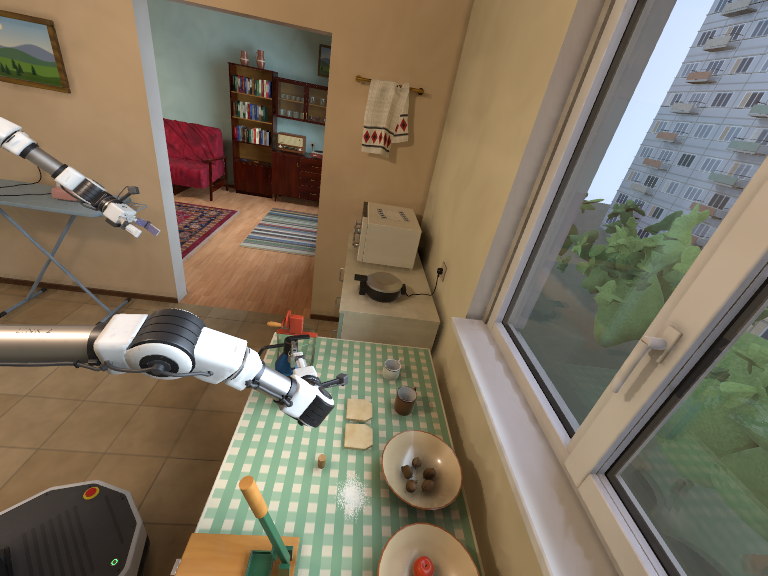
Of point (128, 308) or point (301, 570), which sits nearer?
point (301, 570)

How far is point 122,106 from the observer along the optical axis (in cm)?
208.5

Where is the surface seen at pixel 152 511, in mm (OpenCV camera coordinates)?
(-1038, 1002, 1489)

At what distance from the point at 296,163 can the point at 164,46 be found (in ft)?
7.90

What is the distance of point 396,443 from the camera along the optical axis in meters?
1.08

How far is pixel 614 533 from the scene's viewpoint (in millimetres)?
651

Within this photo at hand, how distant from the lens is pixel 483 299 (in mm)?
1360

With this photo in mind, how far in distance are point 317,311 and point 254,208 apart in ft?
9.80

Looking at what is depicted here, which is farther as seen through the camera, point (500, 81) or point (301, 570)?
point (500, 81)

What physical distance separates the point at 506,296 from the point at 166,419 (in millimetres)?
1941

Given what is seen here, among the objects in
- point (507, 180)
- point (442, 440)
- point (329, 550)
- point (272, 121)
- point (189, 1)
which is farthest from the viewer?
point (272, 121)

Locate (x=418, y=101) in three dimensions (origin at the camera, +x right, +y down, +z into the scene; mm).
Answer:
(222, -1200, 2137)

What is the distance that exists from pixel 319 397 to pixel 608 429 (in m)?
0.61

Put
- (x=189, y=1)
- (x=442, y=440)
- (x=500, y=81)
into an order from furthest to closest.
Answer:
(x=189, y=1) > (x=500, y=81) > (x=442, y=440)

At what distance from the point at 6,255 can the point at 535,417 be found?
12.239ft

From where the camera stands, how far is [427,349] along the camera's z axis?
160.8 cm

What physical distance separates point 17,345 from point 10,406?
203.5 cm

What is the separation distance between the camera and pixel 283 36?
4.81m

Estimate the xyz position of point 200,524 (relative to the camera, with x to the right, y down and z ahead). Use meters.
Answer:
(-0.463, 0.597, 0.838)

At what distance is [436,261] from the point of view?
197.1cm

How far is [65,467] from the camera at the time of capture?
1581 millimetres

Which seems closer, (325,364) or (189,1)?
(325,364)

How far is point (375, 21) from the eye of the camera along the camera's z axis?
6.320 ft
